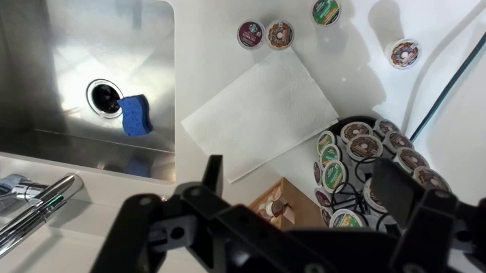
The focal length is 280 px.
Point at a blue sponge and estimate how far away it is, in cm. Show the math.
Position in the image: (137, 127)
Opposite edges: (131, 96), (139, 135)
Apparent size = √((139 − 131)² + (135 − 96)²) = 40 px
Actual size ≈ 11.7 cm
Distance = focal length × actual size / apparent size = 280 × 11.7 / 40 = 81.9 cm
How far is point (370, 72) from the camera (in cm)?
51.3
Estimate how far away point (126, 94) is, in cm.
80.0
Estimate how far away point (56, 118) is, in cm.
87.1
